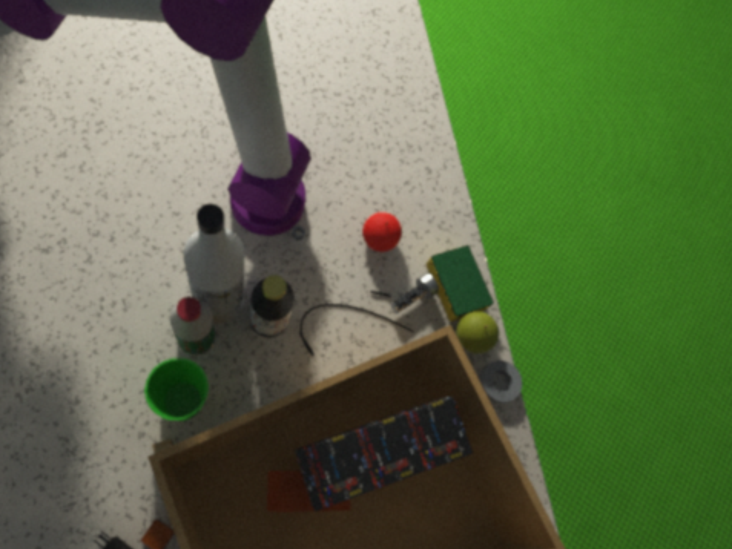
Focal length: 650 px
I need to know: is the bolt seen at (x=419, y=292) nearer the camera than the bottle seen at (x=215, y=264) is? Reply YES or NO.
Answer: NO
I need to know: is the point at (x=316, y=532) nearer the camera than the point at (x=620, y=215) is? Reply YES or NO.
Answer: YES
I need to know: is the cup seen at (x=177, y=388) nearer the camera than the point at (x=554, y=197) is? Reply YES or NO.
Answer: YES
I need to know: is the point at (x=286, y=32) nearer the camera than the point at (x=438, y=505) is? Reply YES or NO.
Answer: NO
I need to know: is the point at (x=183, y=0) nearer the camera than the point at (x=562, y=66) is? Reply YES or NO.
Answer: YES
How far is it from the bolt seen at (x=419, y=292) over to the cup seen at (x=177, y=388)? Use cm. Answer in a sentence.
Answer: I'd say 38.8 cm.
